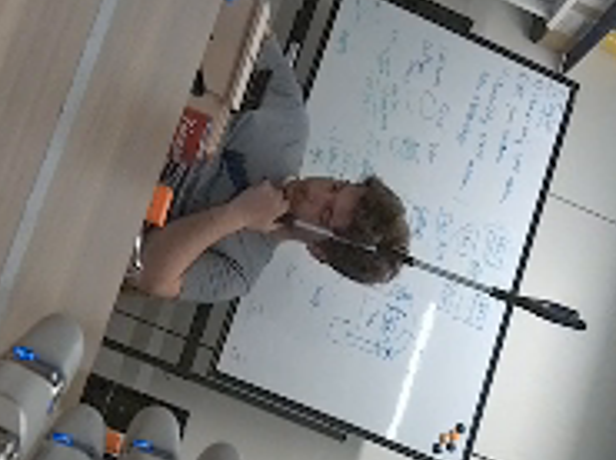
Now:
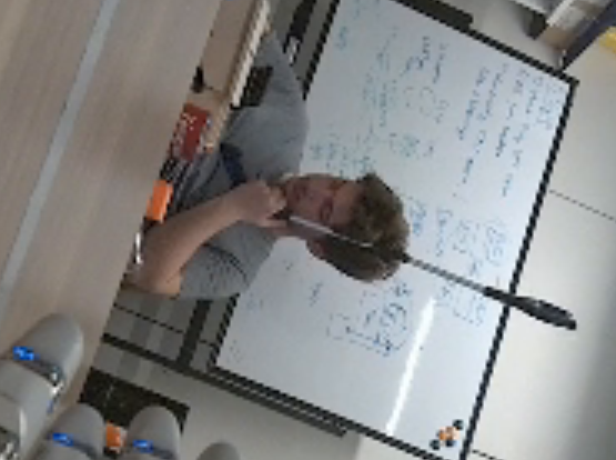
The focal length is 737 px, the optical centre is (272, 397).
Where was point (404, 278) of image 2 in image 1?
[405, 281]
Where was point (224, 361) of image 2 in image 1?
[224, 365]
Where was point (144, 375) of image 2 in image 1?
[145, 379]
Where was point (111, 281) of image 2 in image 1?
[111, 283]
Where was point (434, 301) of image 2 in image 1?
[435, 305]
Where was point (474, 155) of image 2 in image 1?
[475, 158]
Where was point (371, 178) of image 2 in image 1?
[372, 181]
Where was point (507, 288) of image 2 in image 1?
[510, 289]
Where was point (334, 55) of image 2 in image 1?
[335, 59]
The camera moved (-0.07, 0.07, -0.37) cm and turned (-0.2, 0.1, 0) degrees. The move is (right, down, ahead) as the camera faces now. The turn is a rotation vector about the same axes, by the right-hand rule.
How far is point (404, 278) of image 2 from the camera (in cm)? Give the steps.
In image 1: (405, 281)
Lens distortion: small, but non-square pixels can throw off triangulation
Depth ~ 216.2 cm
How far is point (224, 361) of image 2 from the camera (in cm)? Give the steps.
In image 1: (224, 365)
Lens distortion: small
Without the rotation = (224, 365) rotated by (0.2, -0.1, 0) degrees = (223, 362)
Disparity in x = 223 - 224 = -1 px, too small to triangulate
Depth ~ 206.6 cm
